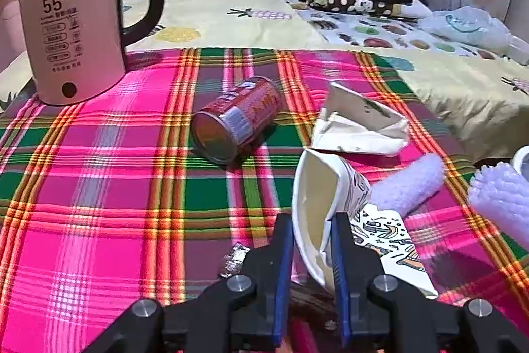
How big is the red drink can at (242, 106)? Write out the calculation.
Actual size ≈ 9.4 cm
Edges: (199, 151), (269, 80)
Size in pixels = √((269 − 199)² + (151 − 80)²) = 100 px
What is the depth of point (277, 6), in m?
0.995
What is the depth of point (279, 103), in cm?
30.2
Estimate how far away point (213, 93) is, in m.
0.354
